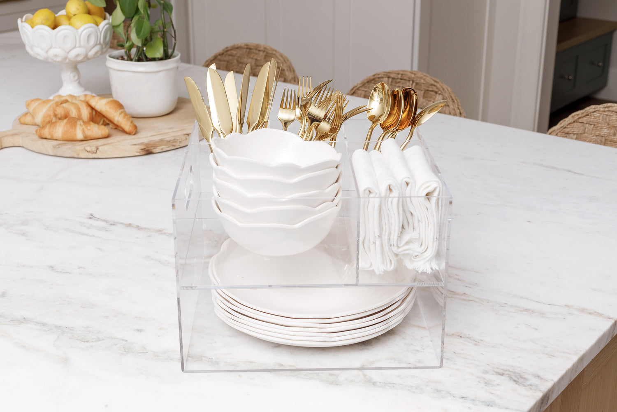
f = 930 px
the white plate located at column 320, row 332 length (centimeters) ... 23.3
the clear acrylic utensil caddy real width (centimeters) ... 32.9
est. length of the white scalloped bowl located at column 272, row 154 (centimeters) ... 15.8
